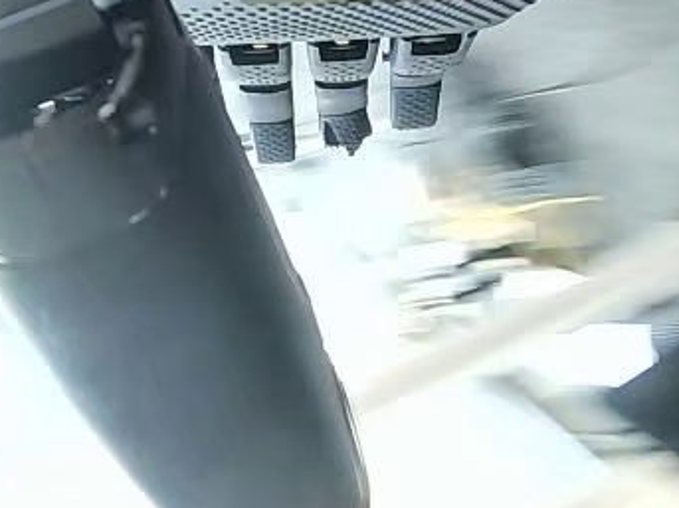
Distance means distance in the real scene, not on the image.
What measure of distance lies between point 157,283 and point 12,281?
0.016m

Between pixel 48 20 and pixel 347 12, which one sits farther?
pixel 347 12

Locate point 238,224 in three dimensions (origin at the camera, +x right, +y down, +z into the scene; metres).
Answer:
(-0.013, -0.004, 0.073)

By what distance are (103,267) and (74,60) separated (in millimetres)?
22

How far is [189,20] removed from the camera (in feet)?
0.238

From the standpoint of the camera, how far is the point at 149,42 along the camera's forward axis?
0.059 metres

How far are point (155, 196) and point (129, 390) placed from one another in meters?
0.026

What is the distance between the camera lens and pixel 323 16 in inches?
3.02

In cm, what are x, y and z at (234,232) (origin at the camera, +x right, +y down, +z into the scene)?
(-1.3, -0.3, 7.2)

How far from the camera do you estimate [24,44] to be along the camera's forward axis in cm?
5.3

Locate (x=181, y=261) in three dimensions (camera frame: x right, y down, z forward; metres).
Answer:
(-0.018, 0.001, 0.067)

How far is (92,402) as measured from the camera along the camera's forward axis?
7.4 centimetres

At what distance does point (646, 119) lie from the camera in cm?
93.2

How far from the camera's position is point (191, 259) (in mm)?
68

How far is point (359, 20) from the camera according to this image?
80 mm

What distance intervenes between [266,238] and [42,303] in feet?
0.094

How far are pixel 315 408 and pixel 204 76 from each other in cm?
5.1

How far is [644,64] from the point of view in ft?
2.949
